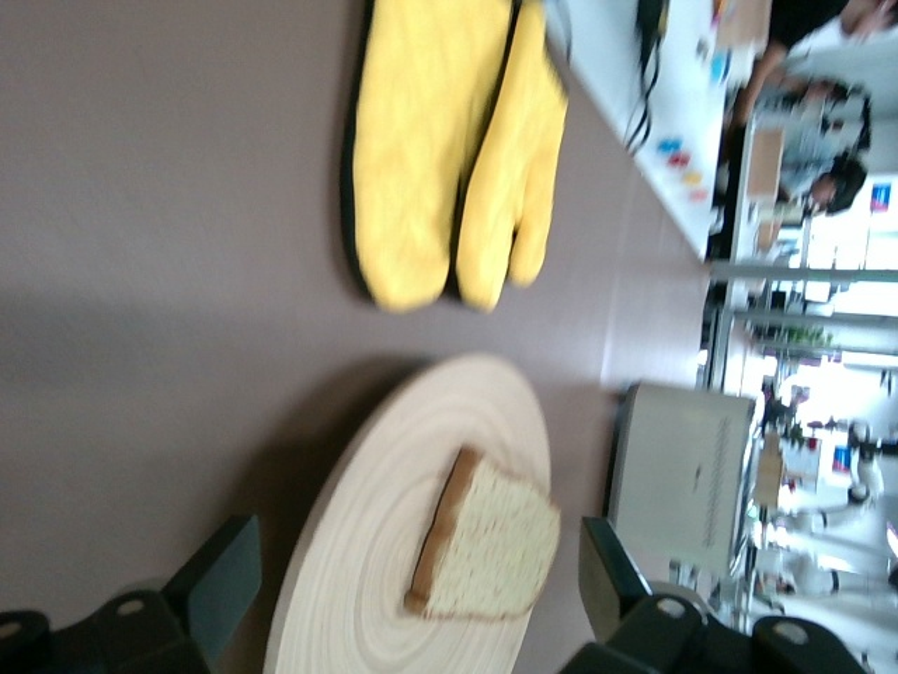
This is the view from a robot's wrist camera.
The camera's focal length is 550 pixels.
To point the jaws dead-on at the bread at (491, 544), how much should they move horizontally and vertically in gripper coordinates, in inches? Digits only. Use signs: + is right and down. 1.5, 4.1
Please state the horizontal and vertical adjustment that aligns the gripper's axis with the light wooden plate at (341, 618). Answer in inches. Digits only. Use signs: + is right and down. -2.0, 3.8
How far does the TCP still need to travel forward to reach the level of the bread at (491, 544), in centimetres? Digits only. 22.5
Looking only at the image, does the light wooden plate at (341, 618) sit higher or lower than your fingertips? lower
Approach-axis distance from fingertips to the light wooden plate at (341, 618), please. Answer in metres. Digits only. 0.119
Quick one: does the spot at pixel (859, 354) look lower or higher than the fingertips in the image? higher
